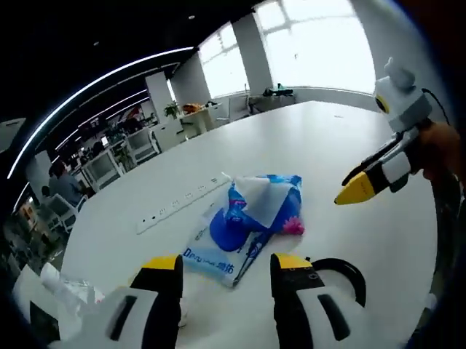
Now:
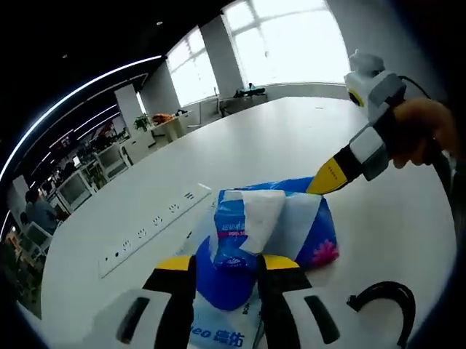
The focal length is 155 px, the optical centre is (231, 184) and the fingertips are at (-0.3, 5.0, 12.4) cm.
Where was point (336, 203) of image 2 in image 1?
[321, 195]
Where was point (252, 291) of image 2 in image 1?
[245, 242]
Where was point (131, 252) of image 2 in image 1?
[165, 216]
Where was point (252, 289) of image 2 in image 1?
[245, 240]
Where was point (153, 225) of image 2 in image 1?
[185, 198]
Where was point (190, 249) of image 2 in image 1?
[210, 214]
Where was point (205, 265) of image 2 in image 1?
[218, 222]
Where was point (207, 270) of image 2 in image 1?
[219, 225]
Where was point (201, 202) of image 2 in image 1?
[222, 186]
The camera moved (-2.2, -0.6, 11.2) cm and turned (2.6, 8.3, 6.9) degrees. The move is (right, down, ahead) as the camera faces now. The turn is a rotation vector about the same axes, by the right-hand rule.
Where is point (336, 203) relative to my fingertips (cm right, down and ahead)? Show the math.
Match in image 1: (321, 195)
Lens distortion: too large to triangulate
Depth ~ 20.2 cm
Right of the camera ~ 16.7 cm
Down from the camera ~ 3.0 cm
Offset = (right, down, depth) - fingertips = (16.7, 3.0, 20.2) - (-0.3, 5.0, 12.4) = (17.0, -2.0, 7.8) cm
Between the fingers? no
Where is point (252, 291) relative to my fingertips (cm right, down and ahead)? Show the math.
Match in image 1: (245, 242)
Lens distortion: too large to triangulate
Depth ~ 13.0 cm
Right of the camera ~ 2.2 cm
Down from the camera ~ 11.1 cm
Offset = (right, down, depth) - fingertips = (2.2, 11.1, 13.0) - (-0.3, 5.0, 12.4) = (2.5, 6.1, 0.6) cm
Between the fingers? no
